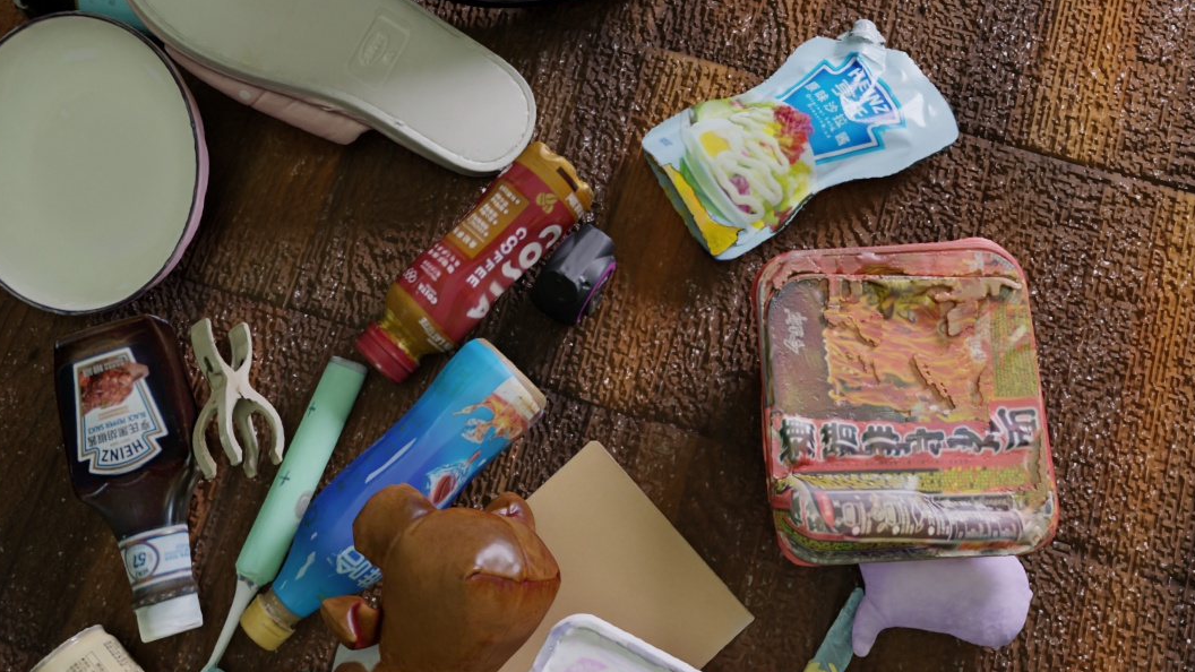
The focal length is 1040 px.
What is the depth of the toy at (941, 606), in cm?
61.9
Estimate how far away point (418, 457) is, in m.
0.596
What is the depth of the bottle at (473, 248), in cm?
66.2
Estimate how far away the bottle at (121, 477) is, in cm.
64.5
